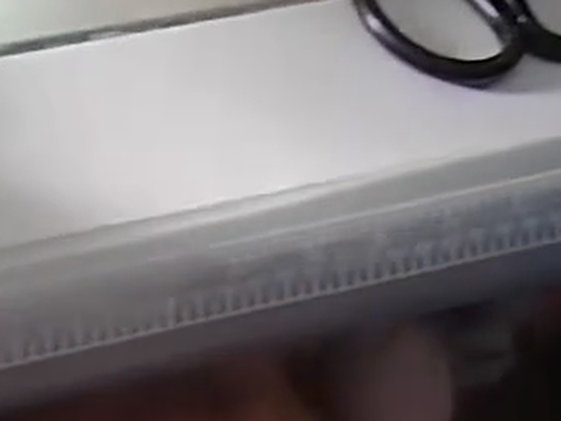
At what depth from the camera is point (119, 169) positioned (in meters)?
0.37

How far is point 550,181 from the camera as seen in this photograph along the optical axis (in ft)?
1.32

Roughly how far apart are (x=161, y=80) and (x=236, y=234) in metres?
0.06

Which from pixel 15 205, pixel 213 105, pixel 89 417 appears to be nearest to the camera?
pixel 15 205

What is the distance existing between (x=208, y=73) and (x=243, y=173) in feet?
0.14

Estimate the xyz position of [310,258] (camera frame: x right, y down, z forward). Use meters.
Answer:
(0.010, 0.016, 0.383)

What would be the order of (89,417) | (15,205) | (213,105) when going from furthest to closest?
1. (89,417)
2. (213,105)
3. (15,205)

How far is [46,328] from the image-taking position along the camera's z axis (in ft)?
1.19

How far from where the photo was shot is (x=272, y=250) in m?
0.38

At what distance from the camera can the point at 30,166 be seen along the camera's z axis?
36.5 centimetres

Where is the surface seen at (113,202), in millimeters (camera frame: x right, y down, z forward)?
(-55, -3, 370)

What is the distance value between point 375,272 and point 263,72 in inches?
3.30

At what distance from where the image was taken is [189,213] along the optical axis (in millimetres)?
374

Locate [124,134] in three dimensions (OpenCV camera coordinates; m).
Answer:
(-0.053, -0.026, 0.381)

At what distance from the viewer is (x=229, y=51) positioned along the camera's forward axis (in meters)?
0.41

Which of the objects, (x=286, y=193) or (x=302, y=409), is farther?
(x=302, y=409)

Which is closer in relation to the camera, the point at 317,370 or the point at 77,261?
the point at 77,261

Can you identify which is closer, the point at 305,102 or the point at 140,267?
the point at 140,267

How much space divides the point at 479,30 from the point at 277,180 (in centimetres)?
9.9

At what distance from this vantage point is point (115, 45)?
15.78 inches

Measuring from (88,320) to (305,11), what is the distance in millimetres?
144

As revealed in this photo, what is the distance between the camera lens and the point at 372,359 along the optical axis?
0.55 metres

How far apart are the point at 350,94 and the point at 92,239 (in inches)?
4.32
